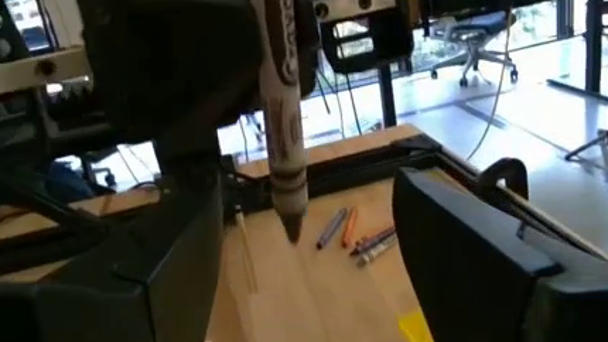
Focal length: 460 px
In this image, is the grey crayon seen at (x=275, y=67) less than 80mm from the tips of the fingers? (yes/no) yes
